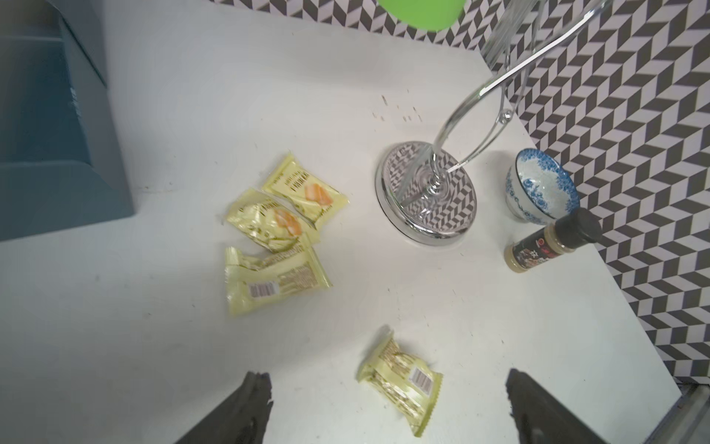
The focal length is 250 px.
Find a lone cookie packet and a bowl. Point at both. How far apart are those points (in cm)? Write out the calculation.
Lone cookie packet: pixel (400, 387), depth ≈ 22.8 cm
Bowl: pixel (542, 193), depth ≈ 39.5 cm
Difference in the image plane ≈ 31.2 cm
Depth difference = 39.5 - 22.8 = 16.7 cm
Straight-line distance = √(difference in the image plane² + depth difference²) = √(31.2² + 16.7²) = 35.4 cm
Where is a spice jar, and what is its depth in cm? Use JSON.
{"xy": [550, 243], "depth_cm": 30.2}
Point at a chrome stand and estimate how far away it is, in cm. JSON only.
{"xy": [426, 193], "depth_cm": 33.0}
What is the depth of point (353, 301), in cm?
26.2
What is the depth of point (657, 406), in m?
0.353
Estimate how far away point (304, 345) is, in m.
0.230
